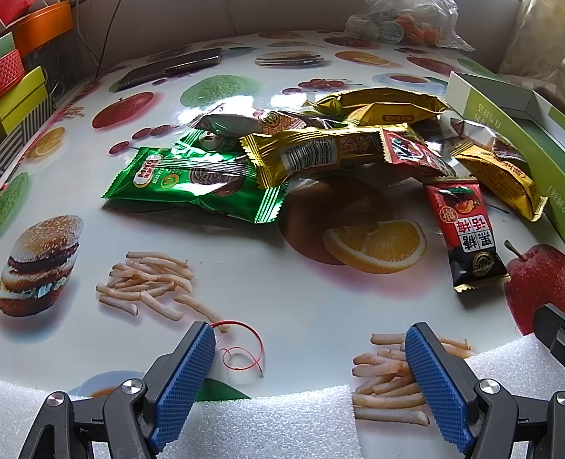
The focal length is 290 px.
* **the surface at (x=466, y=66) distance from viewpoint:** 37.1 centimetres.
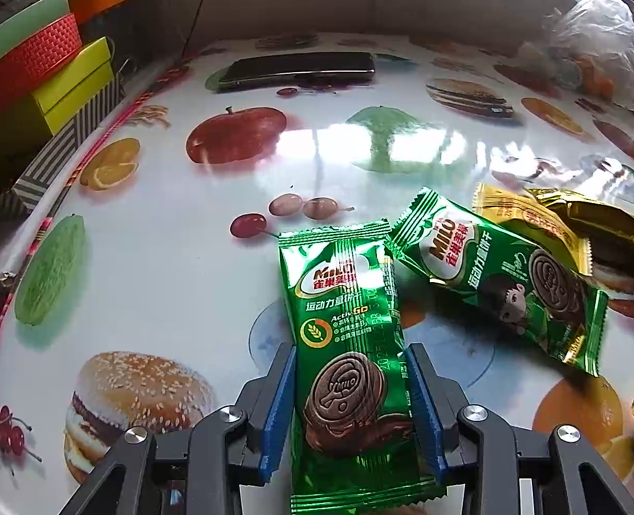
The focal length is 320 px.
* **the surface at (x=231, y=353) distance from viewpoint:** 13.5 centimetres.
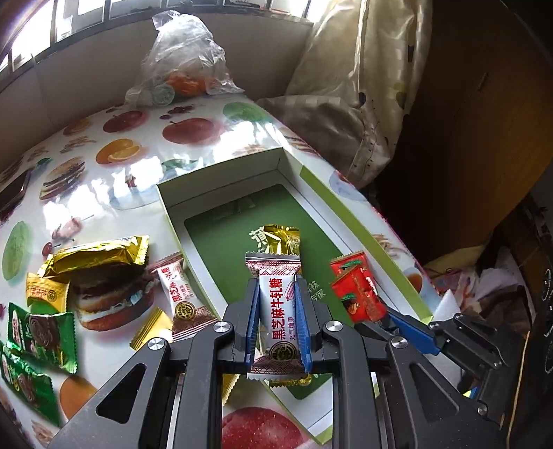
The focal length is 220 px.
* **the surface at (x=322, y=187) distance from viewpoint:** 21.3 centimetres.
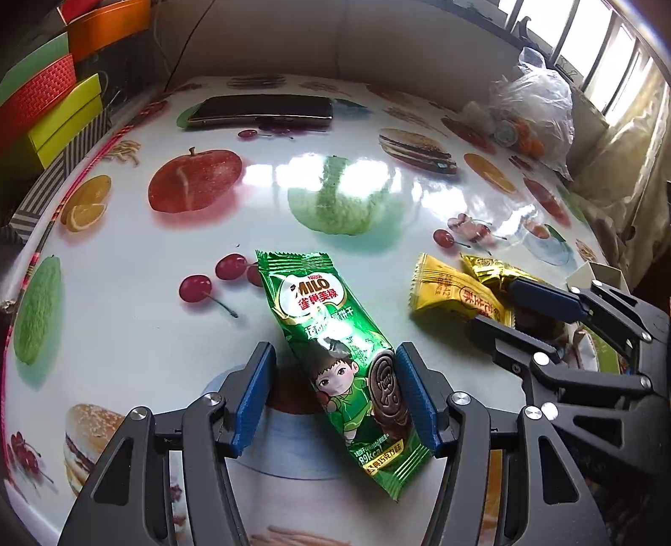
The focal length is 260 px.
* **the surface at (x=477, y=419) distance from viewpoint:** 6.2 centimetres.
